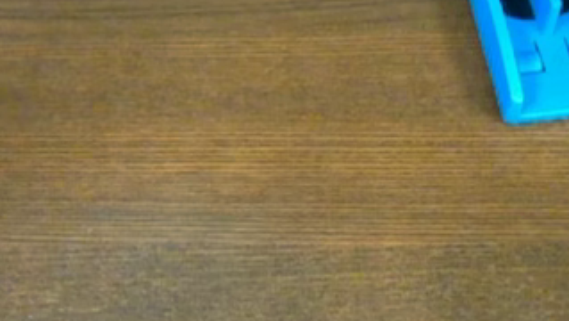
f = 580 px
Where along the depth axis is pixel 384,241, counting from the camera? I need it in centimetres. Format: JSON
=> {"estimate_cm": 19.9}
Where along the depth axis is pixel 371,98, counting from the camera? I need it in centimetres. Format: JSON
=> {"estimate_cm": 22.9}
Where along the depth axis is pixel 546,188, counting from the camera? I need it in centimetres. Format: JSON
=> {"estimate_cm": 19.7}
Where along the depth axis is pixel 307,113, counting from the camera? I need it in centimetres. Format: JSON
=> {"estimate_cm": 23.1}
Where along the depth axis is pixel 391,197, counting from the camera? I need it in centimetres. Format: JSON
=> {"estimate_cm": 20.6}
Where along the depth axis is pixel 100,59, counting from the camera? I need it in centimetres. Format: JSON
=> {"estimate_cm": 26.3}
